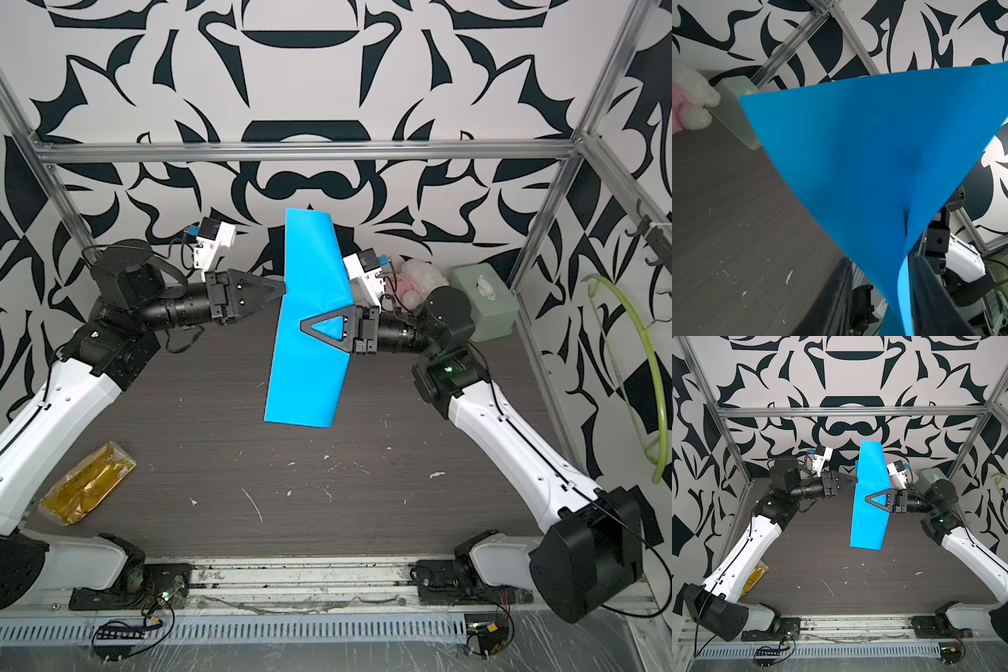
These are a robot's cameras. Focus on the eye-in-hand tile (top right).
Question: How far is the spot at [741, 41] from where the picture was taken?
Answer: About 63.3cm

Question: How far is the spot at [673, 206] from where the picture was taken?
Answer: About 46.9cm

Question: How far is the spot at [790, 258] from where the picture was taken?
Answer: About 59.2cm

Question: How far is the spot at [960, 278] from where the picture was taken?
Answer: About 36.4cm

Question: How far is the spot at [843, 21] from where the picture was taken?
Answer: About 64.2cm

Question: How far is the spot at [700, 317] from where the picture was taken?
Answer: About 41.1cm

